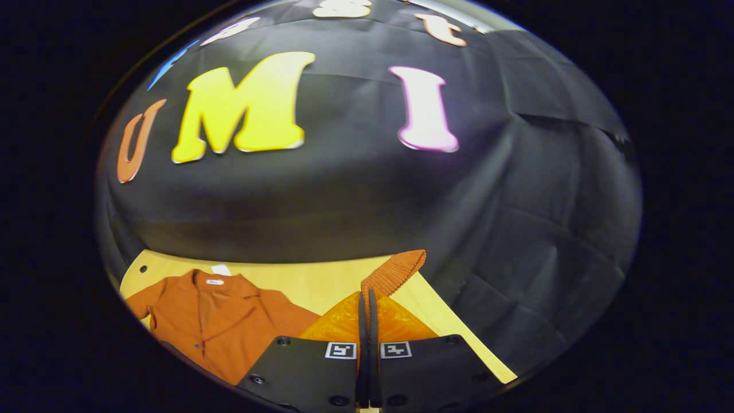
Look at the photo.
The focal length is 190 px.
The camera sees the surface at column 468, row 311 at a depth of 69.4 centimetres.
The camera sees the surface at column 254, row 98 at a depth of 26.8 centimetres.
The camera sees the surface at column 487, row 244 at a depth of 65.0 centimetres.
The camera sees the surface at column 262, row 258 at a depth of 46.4 centimetres.
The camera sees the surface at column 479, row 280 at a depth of 66.9 centimetres.
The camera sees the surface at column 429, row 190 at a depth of 48.6 centimetres.
